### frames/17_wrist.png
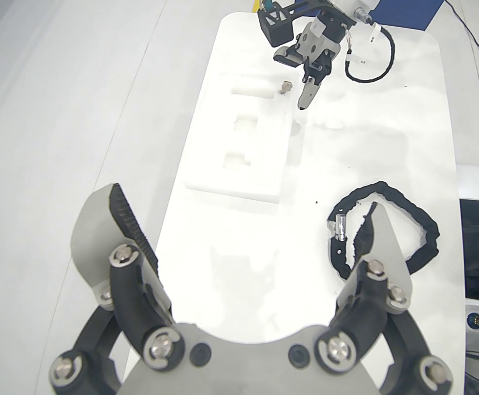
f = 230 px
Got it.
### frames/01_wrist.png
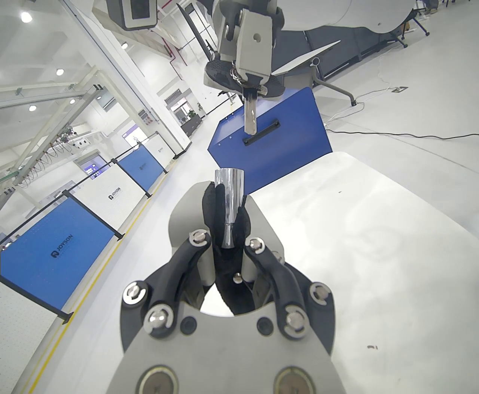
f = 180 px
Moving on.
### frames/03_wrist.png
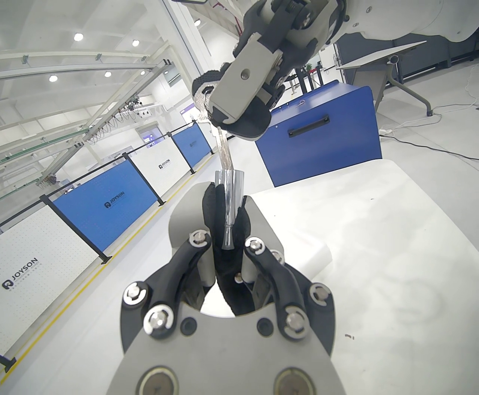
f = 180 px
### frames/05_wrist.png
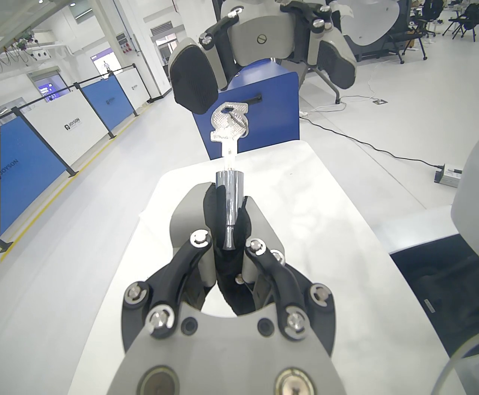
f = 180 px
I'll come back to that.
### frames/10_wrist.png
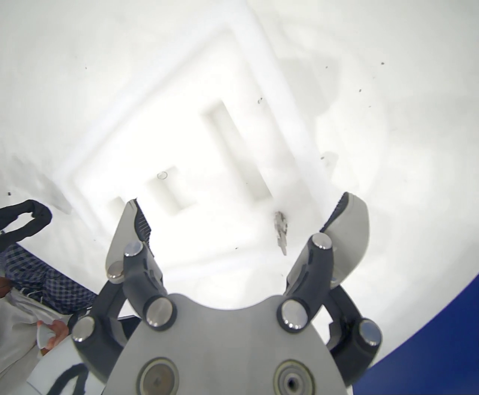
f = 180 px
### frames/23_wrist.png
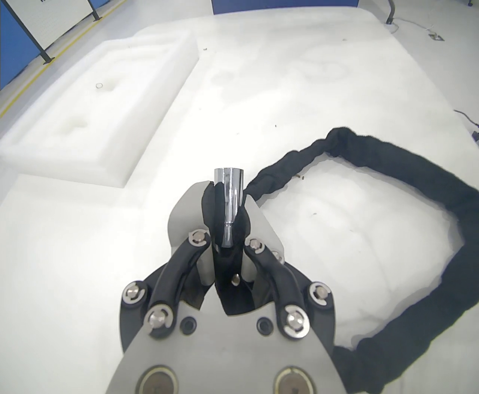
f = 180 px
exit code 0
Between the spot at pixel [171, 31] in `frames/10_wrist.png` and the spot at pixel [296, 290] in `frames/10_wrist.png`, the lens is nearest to the spot at pixel [296, 290] in `frames/10_wrist.png`.
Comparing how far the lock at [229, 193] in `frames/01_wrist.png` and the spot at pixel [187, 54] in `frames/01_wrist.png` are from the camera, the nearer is the lock at [229, 193] in `frames/01_wrist.png`.
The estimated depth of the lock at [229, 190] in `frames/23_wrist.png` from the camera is 0.11 m.
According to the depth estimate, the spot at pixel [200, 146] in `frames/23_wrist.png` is 0.22 m from the camera.
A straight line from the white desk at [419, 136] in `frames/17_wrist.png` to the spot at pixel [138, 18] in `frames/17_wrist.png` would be 1.85 m long.
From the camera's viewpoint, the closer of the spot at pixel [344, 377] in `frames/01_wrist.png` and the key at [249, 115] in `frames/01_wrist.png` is the key at [249, 115] in `frames/01_wrist.png`.
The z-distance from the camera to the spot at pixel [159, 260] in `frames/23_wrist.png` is 0.16 m.
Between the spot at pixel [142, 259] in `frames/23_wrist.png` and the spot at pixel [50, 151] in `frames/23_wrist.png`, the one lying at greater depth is the spot at pixel [50, 151] in `frames/23_wrist.png`.
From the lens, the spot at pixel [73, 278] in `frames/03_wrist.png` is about 2.28 m away.
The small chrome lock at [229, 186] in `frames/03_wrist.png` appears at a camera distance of 0.12 m.
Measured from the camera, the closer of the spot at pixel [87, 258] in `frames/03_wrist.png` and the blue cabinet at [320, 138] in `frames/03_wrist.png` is the blue cabinet at [320, 138] in `frames/03_wrist.png`.
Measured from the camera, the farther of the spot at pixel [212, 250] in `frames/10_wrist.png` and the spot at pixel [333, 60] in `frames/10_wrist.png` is the spot at pixel [212, 250] in `frames/10_wrist.png`.
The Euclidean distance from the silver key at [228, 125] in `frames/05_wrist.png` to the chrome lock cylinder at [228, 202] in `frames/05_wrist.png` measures 0.06 m.
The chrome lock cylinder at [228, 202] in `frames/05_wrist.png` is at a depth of 0.11 m.
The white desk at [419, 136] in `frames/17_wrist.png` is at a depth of 0.48 m.
